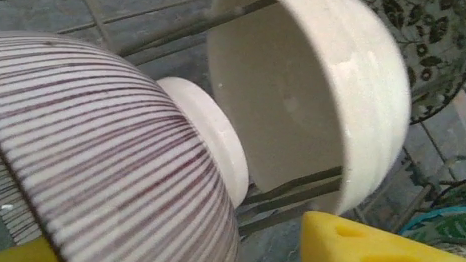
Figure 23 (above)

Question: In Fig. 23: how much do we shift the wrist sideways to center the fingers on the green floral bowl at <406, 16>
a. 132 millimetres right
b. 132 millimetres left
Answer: a

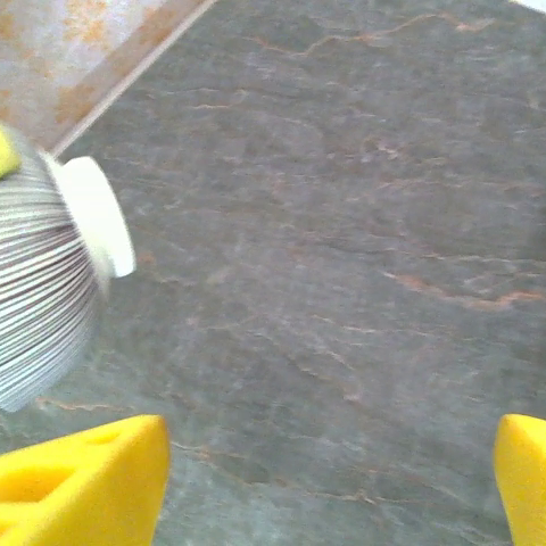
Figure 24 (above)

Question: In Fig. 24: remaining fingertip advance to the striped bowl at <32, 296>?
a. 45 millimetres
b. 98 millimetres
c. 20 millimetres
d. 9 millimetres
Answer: a

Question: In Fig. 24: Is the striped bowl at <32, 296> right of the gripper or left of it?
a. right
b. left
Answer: b

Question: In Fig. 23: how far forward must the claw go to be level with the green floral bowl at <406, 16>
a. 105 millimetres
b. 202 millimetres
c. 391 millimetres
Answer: b

